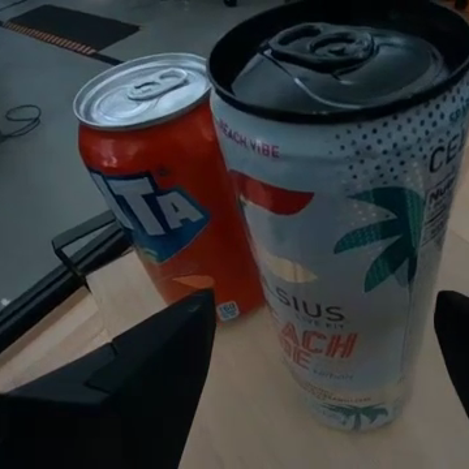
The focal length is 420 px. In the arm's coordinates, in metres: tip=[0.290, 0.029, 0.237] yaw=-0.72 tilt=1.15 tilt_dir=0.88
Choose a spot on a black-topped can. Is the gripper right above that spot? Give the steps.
Black-topped can: pixel (344, 76)
Where the gripper would land: (329, 312)
Offset right in the picture ≈ 0.006 m
Offset up in the picture ≈ 0.025 m
Picture right, in the arm's axes = (cos(yaw), sin(yaw)) = (cos(-0.72), sin(-0.72)) = (0.752, -0.659)
Picture up, in the arm's axes = (-sin(yaw), cos(yaw)) = (0.659, 0.752)
Move = offset right × picture right + offset up × picture up = 0.006 × (0.752, -0.659) + 0.025 × (0.659, 0.752) = (0.021, 0.015) m
Goal = tip + move = (0.290, 0.029) + (0.021, 0.015) = (0.311, 0.044) m
Distance to move = √(0.021² + 0.015²) = 0.026 m
Lined up (within 0.02 m)? 0.026 ≥ 0.02, so no
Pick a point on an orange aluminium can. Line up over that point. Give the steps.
Orange aluminium can: pixel (150, 154)
Where the gripper would land: (329, 312)
Offset right in the picture ≈ -0.058 m
Offset up in the picture ≈ 0.060 m
Picture right, in the arm's axes = (cos(yaw), sin(yaw)) = (cos(-0.72), sin(-0.72)) = (0.752, -0.659)
Picture up, in the arm's axes = (-sin(yaw), cos(yaw)) = (0.659, 0.752)
Move = offset right × picture right + offset up × picture up = -0.058 × (0.752, -0.659) + 0.060 × (0.659, 0.752) = (-0.004, 0.083) m
Goal = tip + move = (0.290, 0.029) + (-0.004, 0.083) = (0.286, 0.112) m
Distance to move = √((-0.004)² + 0.083²) = 0.083 m
Lined up before moving (within 0.02 m)? 0.083 ≥ 0.02, so no
